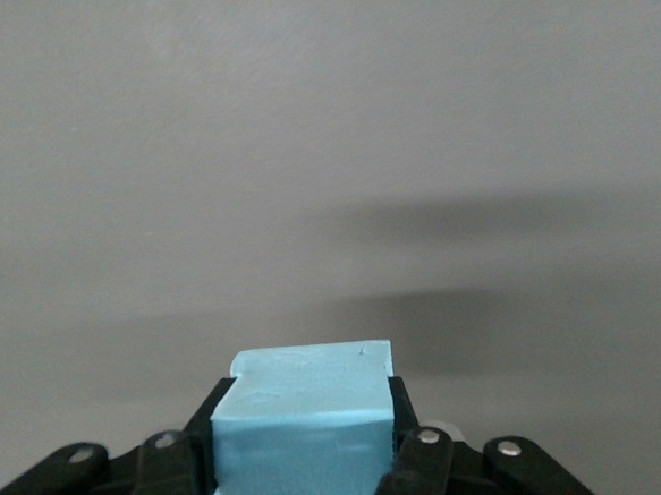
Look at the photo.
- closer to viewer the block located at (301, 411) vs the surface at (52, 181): The block located at (301, 411)
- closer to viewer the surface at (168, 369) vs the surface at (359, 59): The surface at (359, 59)
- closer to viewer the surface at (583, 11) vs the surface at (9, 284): The surface at (583, 11)
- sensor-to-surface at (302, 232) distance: 31.6 centimetres
